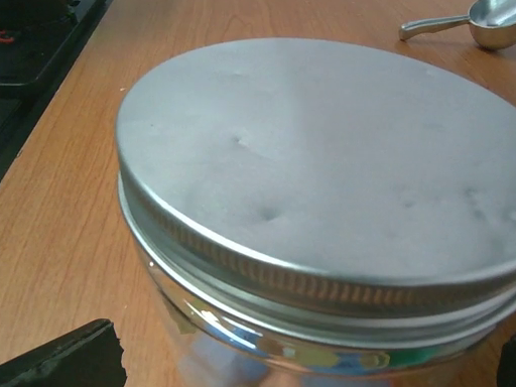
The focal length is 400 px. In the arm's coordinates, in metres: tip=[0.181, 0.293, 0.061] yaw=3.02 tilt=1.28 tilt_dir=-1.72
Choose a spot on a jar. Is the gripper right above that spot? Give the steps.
Jar: pixel (344, 211)
Spot straight below the gripper: (312, 350)
Gap right in the picture ≈ 0.000 m
Gap up in the picture ≈ -0.006 m (measured in the arm's xy plane; from this camera angle, the point appears above the landing spot)
Picture right, in the arm's axes = (cos(yaw), sin(yaw)) = (cos(3.02), sin(3.02)) = (-0.993, 0.121)
Picture up, in the arm's axes = (-sin(yaw), cos(yaw)) = (-0.121, -0.993)
Move = gap right × picture right + gap up × picture up = 0.000 × (-0.993, 0.121) + (-0.006) × (-0.121, -0.993) = (0.001, 0.006) m
Target = tip + move = (0.181, 0.293) + (0.001, 0.006) = (0.182, 0.299) m
Distance to move = √(0.001² + 0.006²) = 0.006 m
Lined up (within 0.02 m)? 0.006 < 0.02, so yes
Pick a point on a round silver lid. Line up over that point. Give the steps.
Round silver lid: pixel (340, 178)
Spot straight below the gripper: (312, 350)
Gap right in the picture ≈ -0.001 m
Gap up in the picture ≈ 0.001 m
Picture right, in the arm's axes = (cos(yaw), sin(yaw)) = (cos(3.02), sin(3.02)) = (-0.993, 0.121)
Picture up, in the arm's axes = (-sin(yaw), cos(yaw)) = (-0.121, -0.993)
Move = gap right × picture right + gap up × picture up = -0.001 × (-0.993, 0.121) + 0.001 × (-0.121, -0.993) = (0.001, -0.001) m
Target = tip + move = (0.181, 0.293) + (0.001, -0.001) = (0.182, 0.292) m
Distance to move = √(0.001² + (-0.001)²) = 0.001 m
Lined up already (within 0.02 m)? 0.001 < 0.02, so yes
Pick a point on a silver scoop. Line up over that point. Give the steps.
Silver scoop: pixel (507, 15)
Spot straight below the gripper: (312, 350)
Gap right in the picture ≈ 0.186 m
Gap up in the picture ≈ 0.358 m
Picture right, in the arm's axes = (cos(yaw), sin(yaw)) = (cos(3.02), sin(3.02)) = (-0.993, 0.121)
Picture up, in the arm's axes = (-sin(yaw), cos(yaw)) = (-0.121, -0.993)
Move = gap right × picture right + gap up × picture up = 0.186 × (-0.993, 0.121) + 0.358 × (-0.121, -0.993) = (-0.228, -0.333) m
Target = tip + move = (0.181, 0.293) + (-0.228, -0.333) = (-0.047, -0.040) m
Distance to move = √((-0.228)² + (-0.333)²) = 0.404 m
Lined up already (within 0.02 m)? 0.404 ≥ 0.02, so no
